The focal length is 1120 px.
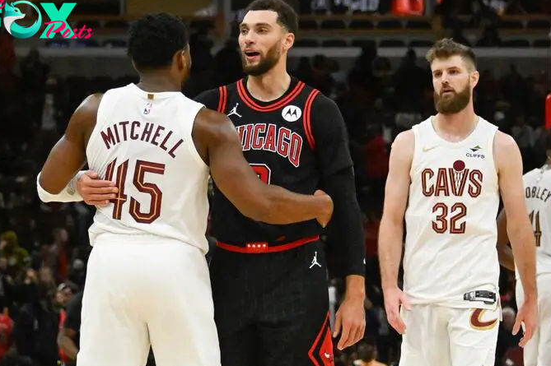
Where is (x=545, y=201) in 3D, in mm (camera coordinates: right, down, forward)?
(2056, 144, 8495)

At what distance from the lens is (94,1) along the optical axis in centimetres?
2473

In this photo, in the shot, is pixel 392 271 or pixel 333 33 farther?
pixel 333 33

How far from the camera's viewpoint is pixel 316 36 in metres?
24.0

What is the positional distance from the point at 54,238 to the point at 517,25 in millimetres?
11544

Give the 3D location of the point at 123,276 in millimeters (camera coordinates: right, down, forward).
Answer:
(-652, 402, 4784)

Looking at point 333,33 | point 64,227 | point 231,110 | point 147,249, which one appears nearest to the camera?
point 147,249

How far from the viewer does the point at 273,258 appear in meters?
5.50

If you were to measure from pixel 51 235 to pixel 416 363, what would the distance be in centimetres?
1193

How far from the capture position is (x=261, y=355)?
5.49 metres

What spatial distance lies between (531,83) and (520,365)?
9.54 meters

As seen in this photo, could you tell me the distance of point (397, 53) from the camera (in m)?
22.6

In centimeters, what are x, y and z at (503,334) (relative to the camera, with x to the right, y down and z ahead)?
(267, 178, 1307)

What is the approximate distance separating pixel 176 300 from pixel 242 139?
3.63 ft

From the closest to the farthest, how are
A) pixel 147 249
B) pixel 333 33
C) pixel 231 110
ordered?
pixel 147 249 → pixel 231 110 → pixel 333 33

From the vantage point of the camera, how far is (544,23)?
23.4 m

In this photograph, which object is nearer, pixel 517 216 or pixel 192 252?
pixel 192 252

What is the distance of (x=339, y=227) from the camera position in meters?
5.57

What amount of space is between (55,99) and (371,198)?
642cm

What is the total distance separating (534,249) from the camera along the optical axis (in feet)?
20.2

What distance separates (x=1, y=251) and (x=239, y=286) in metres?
11.9

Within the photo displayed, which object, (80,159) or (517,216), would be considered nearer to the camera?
(80,159)

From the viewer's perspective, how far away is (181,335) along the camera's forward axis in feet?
15.7
